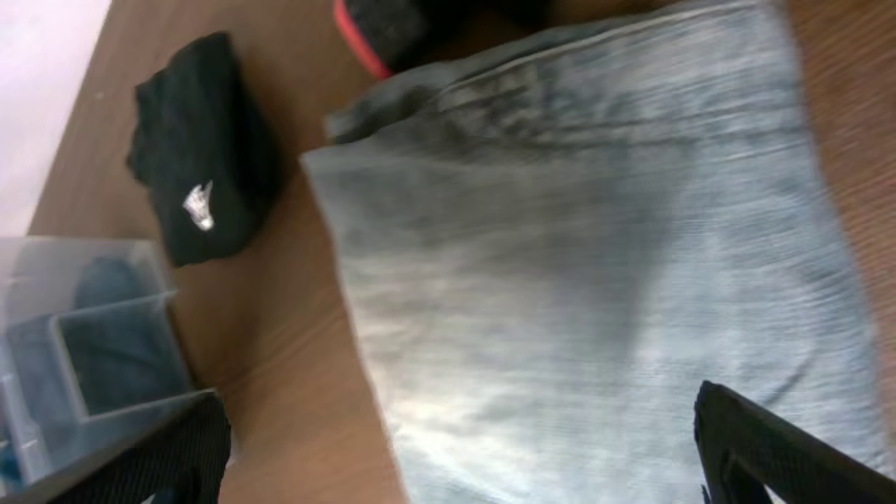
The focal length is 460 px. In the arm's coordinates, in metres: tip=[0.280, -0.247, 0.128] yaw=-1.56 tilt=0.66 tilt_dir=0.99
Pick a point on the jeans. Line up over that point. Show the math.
Jeans: at (592, 251)
Spot straight below the gripper: (581, 324)
Offset right in the image ≈ 0.005 m
Offset up in the image ≈ 0.029 m
Image right, in the arm's axes = (cos(yaw), sin(yaw)) = (cos(-1.56), sin(-1.56)) = (0.011, -1.000)
Image up, in the arm's axes = (-sin(yaw), cos(yaw)) = (1.000, 0.011)
Move = offset right * image right + offset up * image up = 0.005 * (0.011, -1.000) + 0.029 * (1.000, 0.011) = (0.029, -0.005) m
Target = tip + move = (0.280, -0.247) + (0.029, -0.005) = (0.309, -0.252) m
Distance to move = sqrt(0.029^2 + (-0.005)^2) = 0.029 m
Already lined up (within 0.02 m)? 0.029 >= 0.02, so no
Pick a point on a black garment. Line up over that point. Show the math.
Black garment: at (203, 149)
Spot straight below the gripper: (581, 324)
Offset right in the image ≈ -0.276 m
Offset up in the image ≈ 0.089 m
Image right, in the arm's axes = (cos(yaw), sin(yaw)) = (cos(-1.56), sin(-1.56)) = (0.011, -1.000)
Image up, in the arm's axes = (-sin(yaw), cos(yaw)) = (1.000, 0.011)
Move = offset right * image right + offset up * image up = -0.276 * (0.011, -1.000) + 0.089 * (1.000, 0.011) = (0.086, 0.277) m
Target = tip + move = (0.280, -0.247) + (0.086, 0.277) = (0.366, 0.030) m
Distance to move = sqrt(0.086^2 + 0.277^2) = 0.290 m
Already lined up (within 0.02 m)? 0.290 >= 0.02, so no
